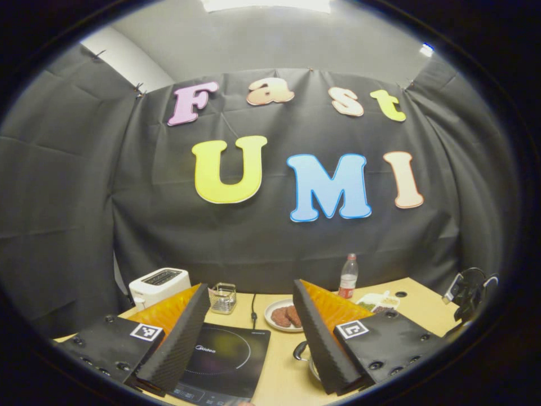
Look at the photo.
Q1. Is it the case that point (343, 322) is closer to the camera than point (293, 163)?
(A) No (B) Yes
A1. (B)

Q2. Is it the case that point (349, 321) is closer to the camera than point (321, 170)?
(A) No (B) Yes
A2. (B)

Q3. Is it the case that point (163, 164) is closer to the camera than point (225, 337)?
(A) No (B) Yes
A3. (A)

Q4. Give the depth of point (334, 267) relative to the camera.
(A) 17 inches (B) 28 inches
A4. (B)

